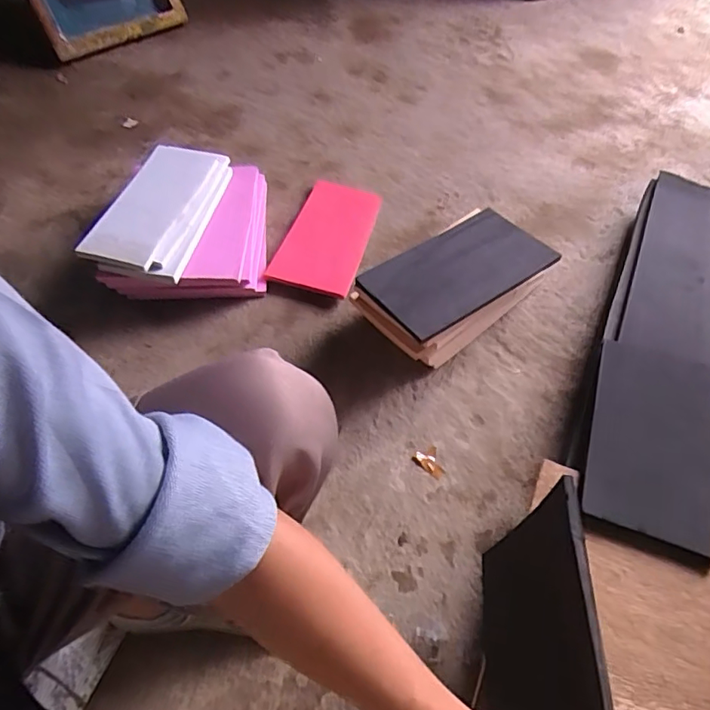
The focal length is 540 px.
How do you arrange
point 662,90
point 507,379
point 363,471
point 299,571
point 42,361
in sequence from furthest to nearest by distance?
point 662,90 > point 507,379 > point 363,471 > point 299,571 > point 42,361

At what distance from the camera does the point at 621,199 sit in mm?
1100

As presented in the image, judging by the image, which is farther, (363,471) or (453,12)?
(453,12)

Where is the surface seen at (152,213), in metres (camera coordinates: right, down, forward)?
(-0.330, -0.230, 0.880)

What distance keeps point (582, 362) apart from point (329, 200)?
1.821ft

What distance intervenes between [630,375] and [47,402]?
76.4 cm

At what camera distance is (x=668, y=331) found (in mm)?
806

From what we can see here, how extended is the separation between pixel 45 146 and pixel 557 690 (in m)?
1.36

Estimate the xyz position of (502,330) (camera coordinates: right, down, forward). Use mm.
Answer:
(242, -41, 888)

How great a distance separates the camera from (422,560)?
666 millimetres

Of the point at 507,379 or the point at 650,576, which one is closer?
the point at 650,576

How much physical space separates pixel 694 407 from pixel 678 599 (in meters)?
0.27

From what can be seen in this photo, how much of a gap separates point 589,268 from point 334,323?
1.539 feet

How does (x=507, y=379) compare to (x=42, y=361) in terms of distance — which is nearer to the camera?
(x=42, y=361)

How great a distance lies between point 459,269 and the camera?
0.79m

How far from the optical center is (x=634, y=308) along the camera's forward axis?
857 millimetres

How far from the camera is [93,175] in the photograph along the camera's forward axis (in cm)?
110.3

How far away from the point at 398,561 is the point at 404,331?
0.31 metres

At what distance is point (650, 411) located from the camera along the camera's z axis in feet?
2.47

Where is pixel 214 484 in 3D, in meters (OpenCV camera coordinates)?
(-0.073, 0.067, 0.280)

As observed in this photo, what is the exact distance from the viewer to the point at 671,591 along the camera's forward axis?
586mm

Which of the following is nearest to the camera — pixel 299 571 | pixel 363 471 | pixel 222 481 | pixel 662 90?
pixel 222 481

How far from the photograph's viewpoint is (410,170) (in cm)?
113.6
